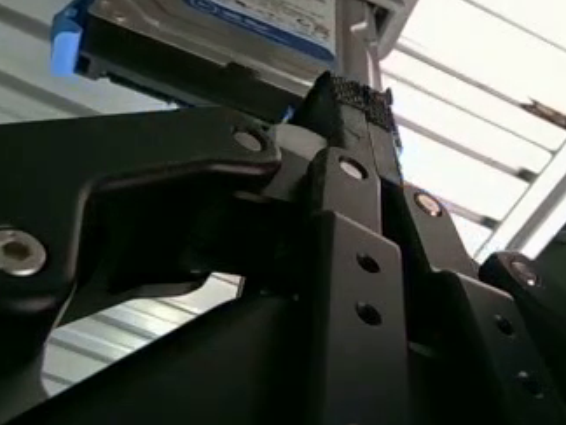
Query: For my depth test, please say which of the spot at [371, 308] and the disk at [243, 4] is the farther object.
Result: the disk at [243, 4]
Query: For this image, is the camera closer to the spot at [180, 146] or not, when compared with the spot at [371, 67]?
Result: yes
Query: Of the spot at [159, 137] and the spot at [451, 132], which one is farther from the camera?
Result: the spot at [451, 132]
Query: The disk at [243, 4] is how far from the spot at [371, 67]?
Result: 5.3 cm
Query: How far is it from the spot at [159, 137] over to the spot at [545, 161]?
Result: 35.3 cm
